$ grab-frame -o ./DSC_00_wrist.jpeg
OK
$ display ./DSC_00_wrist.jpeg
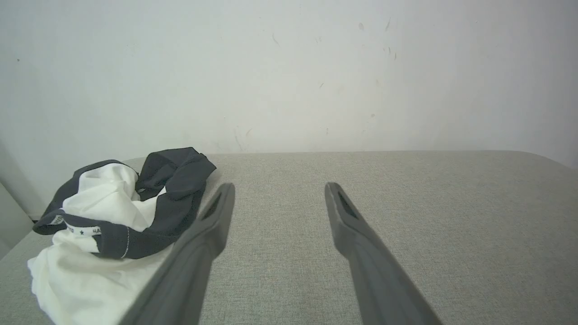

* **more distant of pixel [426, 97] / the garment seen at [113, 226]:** Pixel [426, 97]
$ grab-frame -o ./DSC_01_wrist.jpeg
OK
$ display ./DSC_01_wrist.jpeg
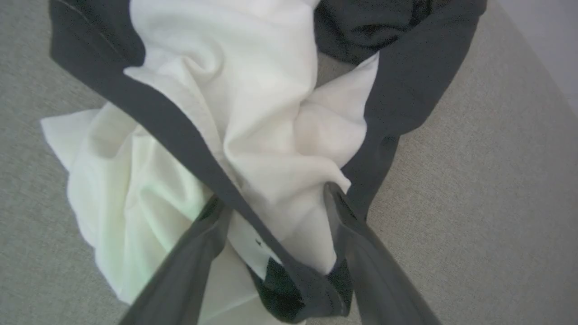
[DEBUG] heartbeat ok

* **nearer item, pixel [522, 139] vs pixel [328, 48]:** Pixel [328, 48]
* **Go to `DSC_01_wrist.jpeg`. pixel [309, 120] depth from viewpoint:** 121 millimetres
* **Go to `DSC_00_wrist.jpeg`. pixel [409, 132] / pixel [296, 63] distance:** 379 millimetres
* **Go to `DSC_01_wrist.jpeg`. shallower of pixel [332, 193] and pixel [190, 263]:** Pixel [190, 263]
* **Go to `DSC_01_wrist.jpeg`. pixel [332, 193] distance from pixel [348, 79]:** 81 millimetres
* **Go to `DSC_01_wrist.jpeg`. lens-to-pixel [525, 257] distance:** 216 millimetres
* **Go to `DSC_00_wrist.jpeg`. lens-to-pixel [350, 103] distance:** 592 millimetres
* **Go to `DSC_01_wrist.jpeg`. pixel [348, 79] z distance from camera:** 139 millimetres
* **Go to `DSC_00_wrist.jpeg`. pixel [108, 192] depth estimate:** 264 millimetres
